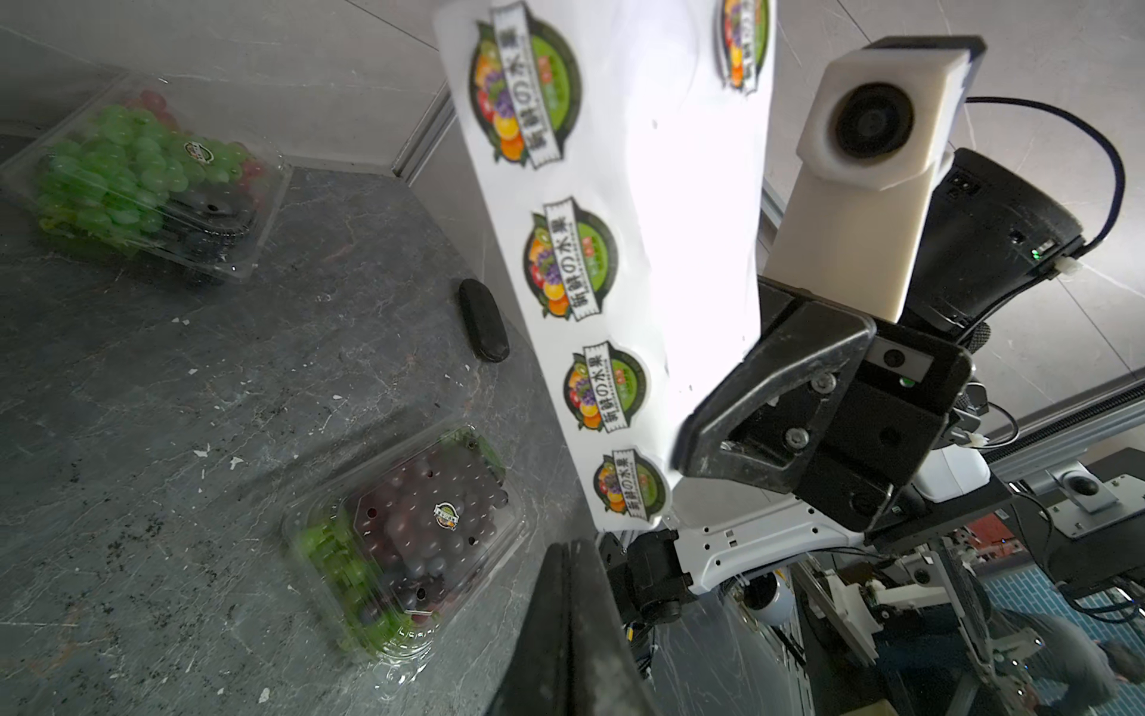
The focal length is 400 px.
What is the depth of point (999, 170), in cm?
16.6
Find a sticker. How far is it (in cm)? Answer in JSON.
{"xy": [522, 70], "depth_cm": 6.3}
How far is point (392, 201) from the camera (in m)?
0.73
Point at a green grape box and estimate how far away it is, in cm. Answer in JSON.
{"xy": [152, 175], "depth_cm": 34.8}
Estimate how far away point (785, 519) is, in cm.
44.4
